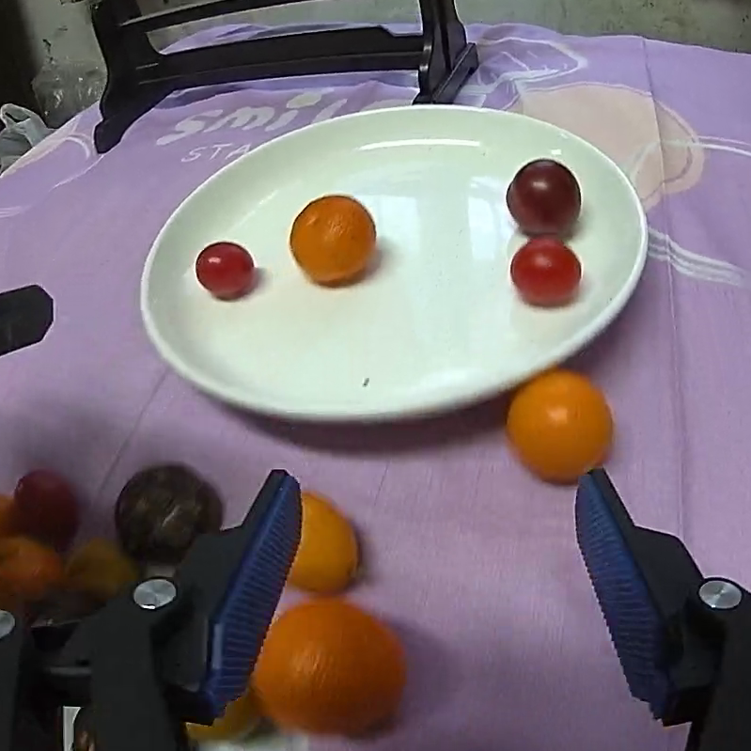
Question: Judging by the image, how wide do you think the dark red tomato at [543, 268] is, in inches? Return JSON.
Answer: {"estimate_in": 1.2}

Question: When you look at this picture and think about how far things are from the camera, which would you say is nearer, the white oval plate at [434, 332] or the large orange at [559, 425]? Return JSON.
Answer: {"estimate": "large orange"}

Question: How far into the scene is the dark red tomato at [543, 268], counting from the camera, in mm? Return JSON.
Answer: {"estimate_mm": 251}

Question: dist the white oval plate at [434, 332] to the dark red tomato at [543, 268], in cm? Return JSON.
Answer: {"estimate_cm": 5.6}

